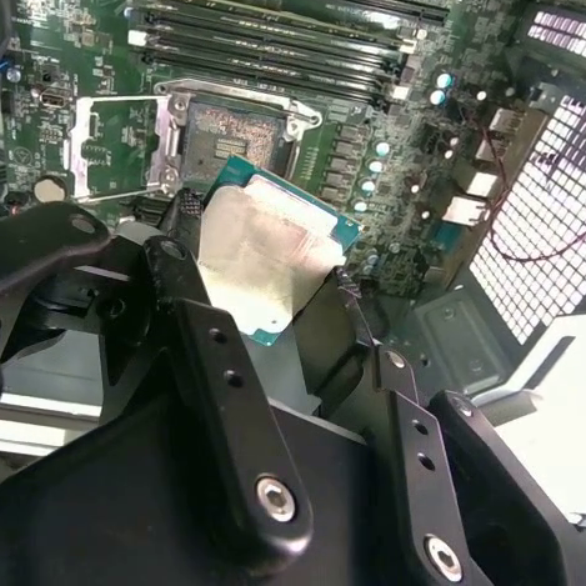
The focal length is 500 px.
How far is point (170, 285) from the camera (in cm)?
9.8
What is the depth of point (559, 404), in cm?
24.4
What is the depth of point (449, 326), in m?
0.299
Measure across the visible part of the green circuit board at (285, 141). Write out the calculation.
Actual size ≈ 29.2 cm
Opposite edges: (6, 141), (471, 141)
Size in the image = 471 - 6 = 465 px
